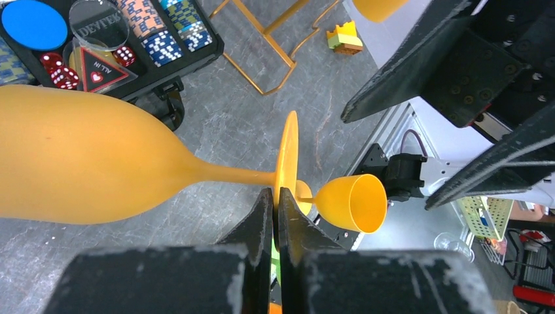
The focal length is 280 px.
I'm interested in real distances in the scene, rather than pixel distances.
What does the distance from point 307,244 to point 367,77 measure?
69.0 centimetres

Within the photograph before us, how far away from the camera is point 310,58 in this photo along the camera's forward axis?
58.9cm

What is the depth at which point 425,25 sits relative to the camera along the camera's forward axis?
0.15m

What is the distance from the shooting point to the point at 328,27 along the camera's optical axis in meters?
0.63

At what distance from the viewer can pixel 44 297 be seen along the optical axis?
314mm

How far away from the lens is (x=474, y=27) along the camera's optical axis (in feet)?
0.56

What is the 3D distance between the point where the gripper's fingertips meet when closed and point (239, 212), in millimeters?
329

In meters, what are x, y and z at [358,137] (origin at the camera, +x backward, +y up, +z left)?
(-0.657, 0.049, -0.177)

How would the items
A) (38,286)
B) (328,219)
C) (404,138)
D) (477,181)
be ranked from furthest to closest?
(404,138) → (328,219) → (38,286) → (477,181)

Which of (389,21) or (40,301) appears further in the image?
(389,21)

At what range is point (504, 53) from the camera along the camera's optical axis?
160 mm

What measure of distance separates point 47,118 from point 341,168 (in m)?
0.54

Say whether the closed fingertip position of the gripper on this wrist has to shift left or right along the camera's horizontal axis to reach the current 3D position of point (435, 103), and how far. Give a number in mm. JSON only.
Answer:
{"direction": "right", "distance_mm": 109}

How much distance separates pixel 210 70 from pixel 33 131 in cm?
34.7

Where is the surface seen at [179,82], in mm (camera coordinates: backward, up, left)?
(-374, 101, 137)

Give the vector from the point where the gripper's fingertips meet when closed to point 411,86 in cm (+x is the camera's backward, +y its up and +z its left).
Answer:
(-3.3, 6.5, -8.6)

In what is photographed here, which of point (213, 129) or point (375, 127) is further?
point (375, 127)

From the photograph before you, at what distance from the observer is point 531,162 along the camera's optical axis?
0.14 meters

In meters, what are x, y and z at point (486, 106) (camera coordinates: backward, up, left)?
(-0.174, 0.032, -0.127)

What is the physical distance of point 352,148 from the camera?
64.1cm

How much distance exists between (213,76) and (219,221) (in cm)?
23.2

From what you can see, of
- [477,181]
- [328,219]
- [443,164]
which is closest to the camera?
[477,181]

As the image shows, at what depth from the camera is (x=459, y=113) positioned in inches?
7.32

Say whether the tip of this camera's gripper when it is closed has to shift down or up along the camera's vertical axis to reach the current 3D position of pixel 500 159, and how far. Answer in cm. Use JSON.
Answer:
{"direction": "up", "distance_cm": 1.8}

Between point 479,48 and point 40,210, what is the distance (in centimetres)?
25.8

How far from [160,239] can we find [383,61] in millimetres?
658

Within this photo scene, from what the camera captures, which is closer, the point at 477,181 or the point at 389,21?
the point at 477,181
